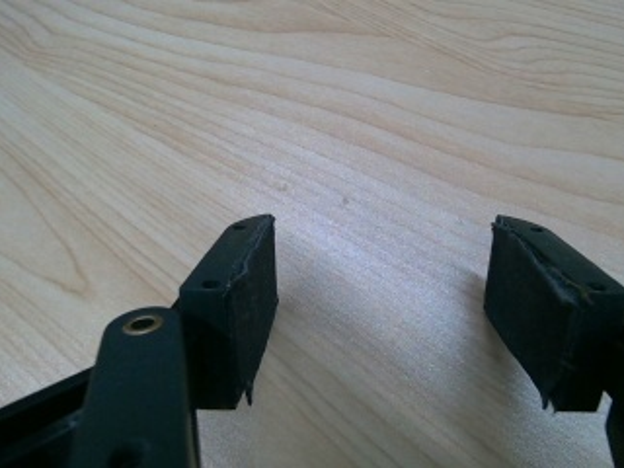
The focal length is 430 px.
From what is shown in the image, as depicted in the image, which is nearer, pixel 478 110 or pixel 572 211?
pixel 572 211

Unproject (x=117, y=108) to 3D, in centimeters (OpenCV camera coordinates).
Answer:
(-6.8, -4.5, 15.6)

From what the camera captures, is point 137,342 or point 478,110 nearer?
point 137,342

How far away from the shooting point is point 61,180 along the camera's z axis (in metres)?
0.142

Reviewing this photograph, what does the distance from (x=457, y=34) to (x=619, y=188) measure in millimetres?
82

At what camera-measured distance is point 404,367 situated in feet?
0.324

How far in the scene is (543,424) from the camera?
89 mm

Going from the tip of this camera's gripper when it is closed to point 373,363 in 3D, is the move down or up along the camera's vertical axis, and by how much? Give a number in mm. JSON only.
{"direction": "down", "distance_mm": 24}

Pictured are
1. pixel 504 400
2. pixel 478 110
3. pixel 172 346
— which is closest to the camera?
pixel 172 346

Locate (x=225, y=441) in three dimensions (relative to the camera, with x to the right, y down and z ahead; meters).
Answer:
(-0.019, 0.046, 0.096)

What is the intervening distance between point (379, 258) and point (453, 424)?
44mm

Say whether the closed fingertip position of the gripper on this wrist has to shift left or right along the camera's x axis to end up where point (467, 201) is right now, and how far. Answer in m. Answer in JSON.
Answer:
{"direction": "right", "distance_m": 0.026}

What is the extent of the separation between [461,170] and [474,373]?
0.196ft

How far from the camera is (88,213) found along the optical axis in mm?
133

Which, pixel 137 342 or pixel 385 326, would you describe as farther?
pixel 385 326

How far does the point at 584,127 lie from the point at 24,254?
173 mm

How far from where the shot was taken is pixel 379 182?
12.6cm

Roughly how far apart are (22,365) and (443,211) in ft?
0.381

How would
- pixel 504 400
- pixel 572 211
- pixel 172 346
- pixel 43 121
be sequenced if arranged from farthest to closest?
pixel 43 121, pixel 572 211, pixel 504 400, pixel 172 346

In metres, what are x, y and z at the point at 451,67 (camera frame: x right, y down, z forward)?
(0.050, -0.060, 0.148)

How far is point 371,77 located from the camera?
0.490ft

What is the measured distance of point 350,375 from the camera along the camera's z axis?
0.326 ft

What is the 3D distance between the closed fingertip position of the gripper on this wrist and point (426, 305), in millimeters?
17

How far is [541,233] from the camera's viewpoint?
0.080 metres

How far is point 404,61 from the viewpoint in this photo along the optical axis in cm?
15.2

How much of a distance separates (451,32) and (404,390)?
0.435 feet

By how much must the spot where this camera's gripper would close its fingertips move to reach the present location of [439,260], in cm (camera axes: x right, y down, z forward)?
(1.6, 0.1, 0.0)
